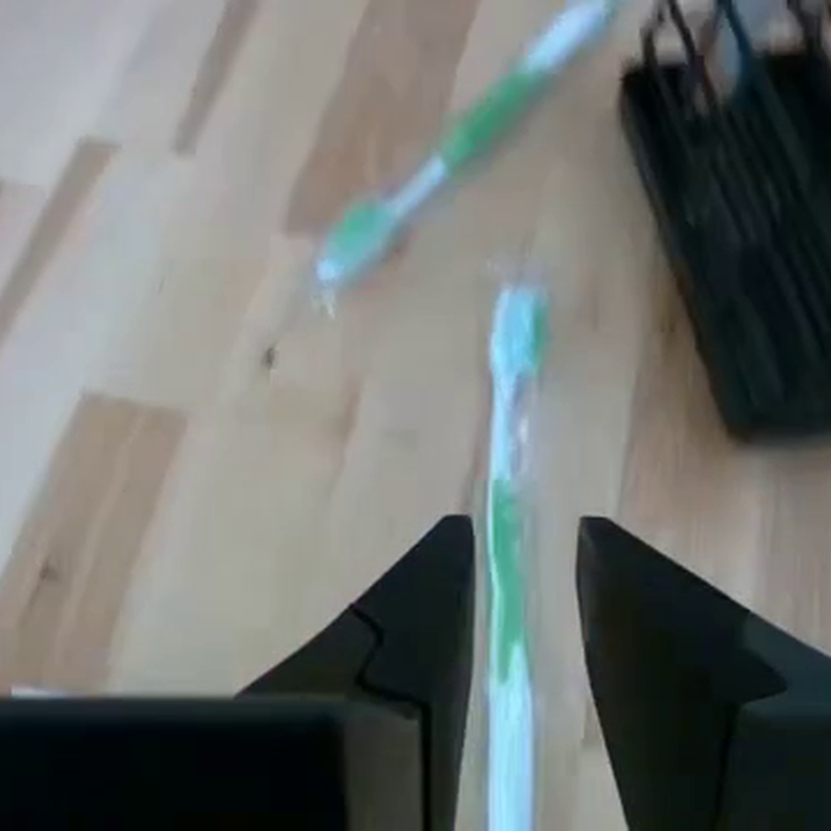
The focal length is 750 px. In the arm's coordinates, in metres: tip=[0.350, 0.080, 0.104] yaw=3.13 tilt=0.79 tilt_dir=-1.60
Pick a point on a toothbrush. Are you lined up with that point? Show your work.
Toothbrush: pixel (518, 331)
Where the gripper would land if lowered vertically: (486, 654)
Gap right in the image ≈ 0.013 m
Gap up in the image ≈ 0.105 m
Image right, in the arm's axes = (cos(yaw), sin(yaw)) = (cos(3.13), sin(3.13)) = (-1.000, 0.012)
Image up, in the arm's axes = (-sin(yaw), cos(yaw)) = (-0.012, -1.000)
Move = gap right × image right + gap up × image up = 0.013 × (-1.000, 0.012) + 0.105 × (-0.012, -1.000) = (-0.014, -0.105) m
Target = tip + move = (0.350, 0.080) + (-0.014, -0.105) = (0.336, -0.025) m
Distance to move = √((-0.014)² + (-0.105)²) = 0.106 m
Lined up (within 0.02 m)? 0.106 ≥ 0.02, so no
